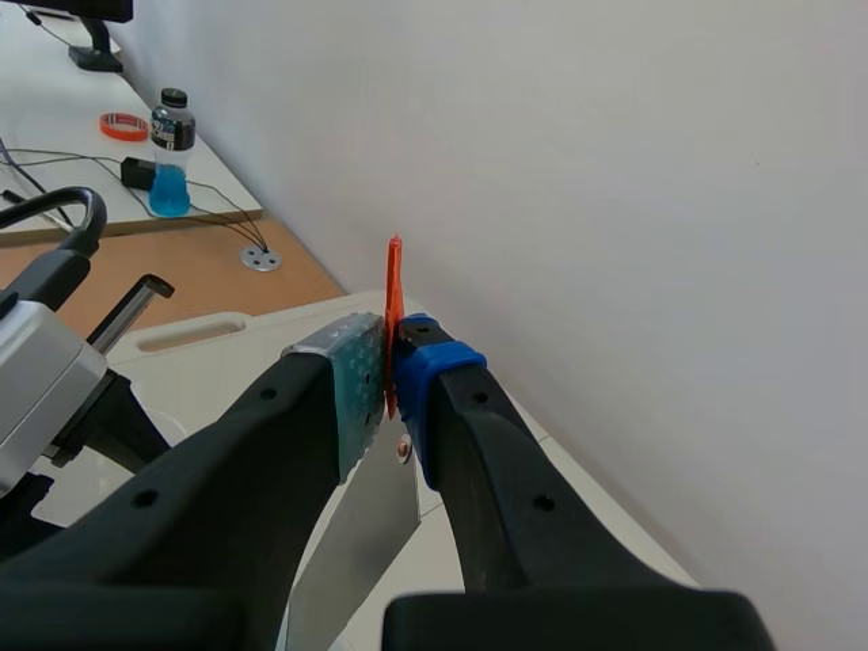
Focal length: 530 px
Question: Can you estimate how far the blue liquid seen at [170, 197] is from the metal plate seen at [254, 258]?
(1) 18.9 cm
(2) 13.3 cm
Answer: 1

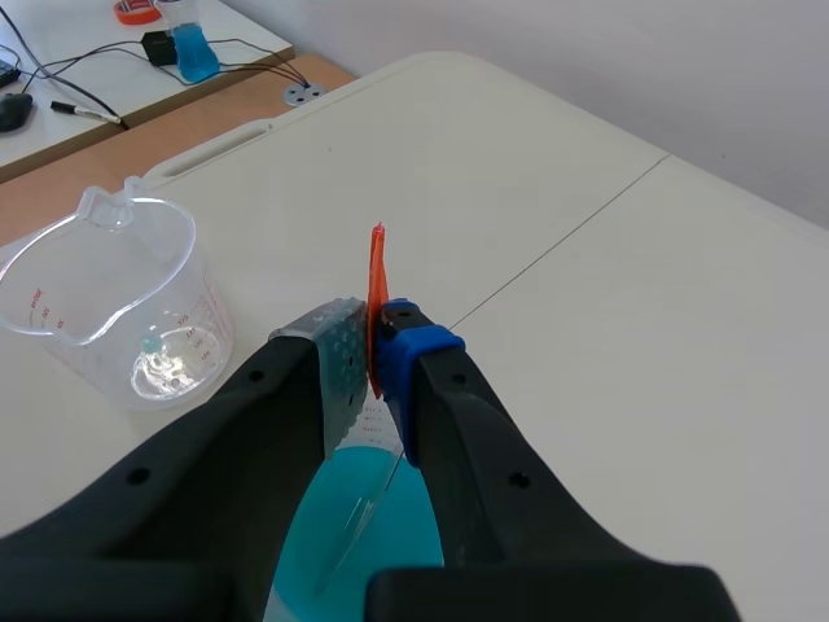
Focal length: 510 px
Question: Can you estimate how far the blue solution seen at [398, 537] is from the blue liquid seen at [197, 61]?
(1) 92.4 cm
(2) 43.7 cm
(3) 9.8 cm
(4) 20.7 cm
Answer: 1

